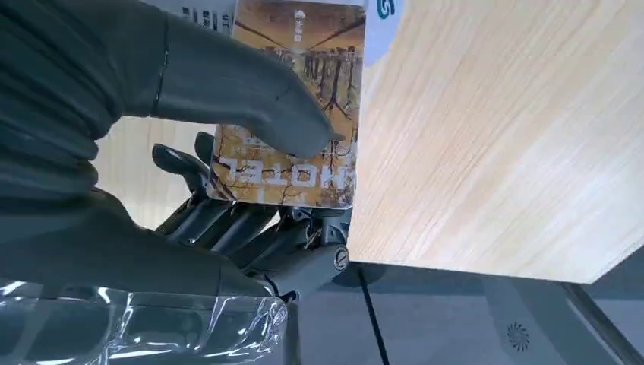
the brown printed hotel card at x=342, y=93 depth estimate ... 12.3 centimetres
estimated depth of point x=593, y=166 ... 27.5 centimetres
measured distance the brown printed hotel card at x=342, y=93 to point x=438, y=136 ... 13.1 centimetres
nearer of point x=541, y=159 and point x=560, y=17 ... Point x=560, y=17
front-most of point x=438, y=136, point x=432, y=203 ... Point x=438, y=136
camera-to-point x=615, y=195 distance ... 30.5 centimetres
